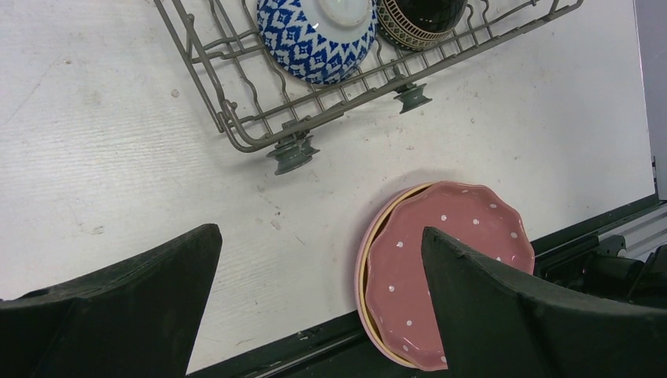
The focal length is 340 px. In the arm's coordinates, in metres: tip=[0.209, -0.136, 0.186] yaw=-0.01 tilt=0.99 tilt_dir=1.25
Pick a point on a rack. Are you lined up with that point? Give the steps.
Rack: at (307, 105)
Where the gripper would land if lowered vertically: (245, 216)
Gap right in the picture ≈ 0.057 m
Gap up in the picture ≈ 0.109 m
Picture right, in the arm's axes = (cos(yaw), sin(yaw)) = (cos(-0.01), sin(-0.01)) = (1.000, -0.010)
Picture up, in the arm's axes = (-sin(yaw), cos(yaw)) = (0.010, 1.000)
Move = gap right * picture right + gap up * picture up = 0.057 * (1.000, -0.010) + 0.109 * (0.010, 1.000) = (0.058, 0.108) m
New position = tip + move = (0.209, -0.136) + (0.058, 0.108) = (0.267, -0.028) m
Length of the move = sqrt(0.058^2 + 0.108^2) = 0.123 m
Lined up (within 0.02 m)? 0.123 >= 0.02, so no
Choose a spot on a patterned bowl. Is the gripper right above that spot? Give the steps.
Patterned bowl: at (315, 31)
Where the gripper would land if lowered vertically: (245, 216)
Gap right in the picture ≈ 0.043 m
Gap up in the picture ≈ 0.153 m
Picture right, in the arm's axes = (cos(yaw), sin(yaw)) = (cos(-0.01), sin(-0.01)) = (1.000, -0.010)
Picture up, in the arm's axes = (-sin(yaw), cos(yaw)) = (0.010, 1.000)
Move = gap right * picture right + gap up * picture up = 0.043 * (1.000, -0.010) + 0.153 * (0.010, 1.000) = (0.045, 0.153) m
New position = tip + move = (0.209, -0.136) + (0.045, 0.153) = (0.254, 0.017) m
Length of the move = sqrt(0.045^2 + 0.153^2) = 0.159 m
Lined up (within 0.02 m)? 0.159 >= 0.02, so no
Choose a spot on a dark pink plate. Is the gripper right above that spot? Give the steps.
Dark pink plate: at (459, 208)
Where the gripper would land if lowered vertically: (245, 216)
Gap right in the picture ≈ 0.216 m
Gap up in the picture ≈ 0.009 m
Picture right, in the arm's axes = (cos(yaw), sin(yaw)) = (cos(-0.01), sin(-0.01)) = (1.000, -0.010)
Picture up, in the arm's axes = (-sin(yaw), cos(yaw)) = (0.010, 1.000)
Move = gap right * picture right + gap up * picture up = 0.216 * (1.000, -0.010) + 0.009 * (0.010, 1.000) = (0.216, 0.007) m
New position = tip + move = (0.209, -0.136) + (0.216, 0.007) = (0.425, -0.129) m
Length of the move = sqrt(0.216^2 + 0.007^2) = 0.216 m
Lined up (within 0.02 m)? 0.216 >= 0.02, so no
